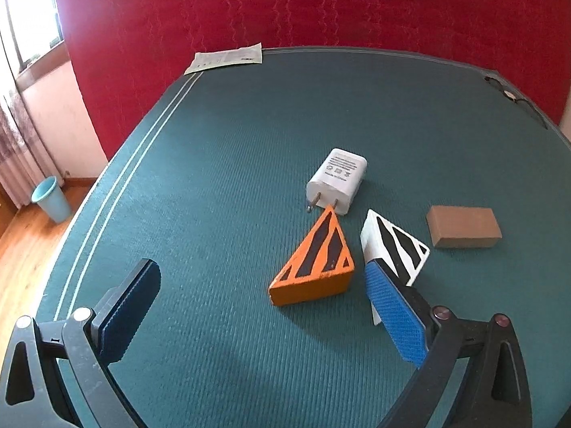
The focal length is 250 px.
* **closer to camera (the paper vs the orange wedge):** The orange wedge.
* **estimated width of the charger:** 3 cm.
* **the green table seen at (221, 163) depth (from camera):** 21 cm.
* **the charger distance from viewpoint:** 15 cm.
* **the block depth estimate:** 12 cm.
